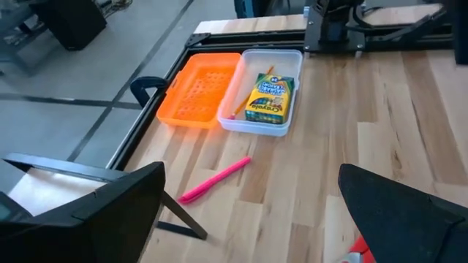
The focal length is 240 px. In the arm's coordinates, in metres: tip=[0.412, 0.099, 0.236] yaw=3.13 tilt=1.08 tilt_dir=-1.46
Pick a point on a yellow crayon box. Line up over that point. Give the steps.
Yellow crayon box: at (267, 107)
Where the gripper would land: below the picture
Offset right in the picture ≈ 0.002 m
Offset up in the picture ≈ 0.266 m
Picture right, in the arm's axes = (cos(yaw), sin(yaw)) = (cos(3.13), sin(3.13)) = (-1.000, 0.012)
Picture up, in the arm's axes = (-sin(yaw), cos(yaw)) = (-0.012, -1.000)
Move = offset right × picture right + offset up × picture up = 0.002 × (-1.000, 0.012) + 0.266 × (-0.012, -1.000) = (-0.005, -0.266) m
Target = tip + move = (0.412, 0.099) + (-0.005, -0.266) = (0.407, -0.167) m
Length of the move = √((-0.005)² + (-0.266)²) = 0.266 m
Already lined up (within 0.02 m)? 0.266 ≥ 0.02, so no
